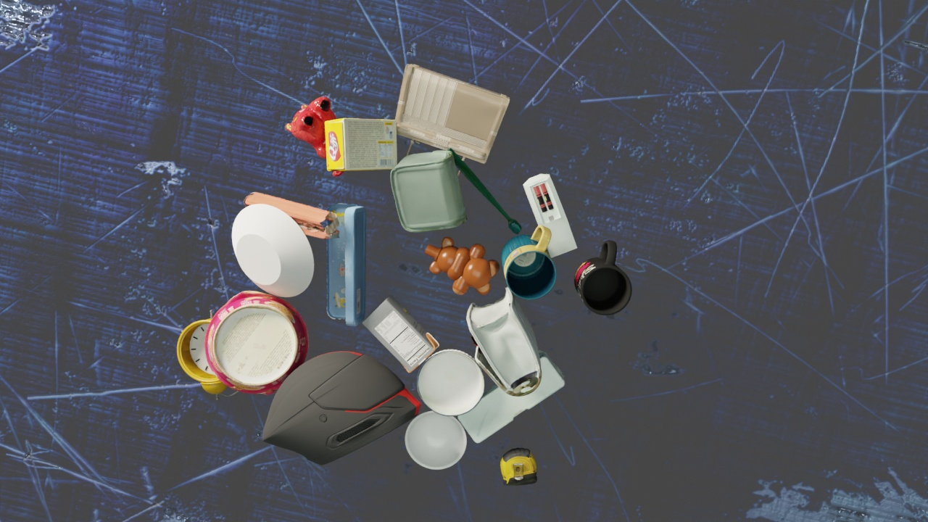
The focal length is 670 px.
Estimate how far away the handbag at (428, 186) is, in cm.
111.1
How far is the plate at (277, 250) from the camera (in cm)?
113.9
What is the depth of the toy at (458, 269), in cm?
115.5
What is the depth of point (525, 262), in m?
1.065
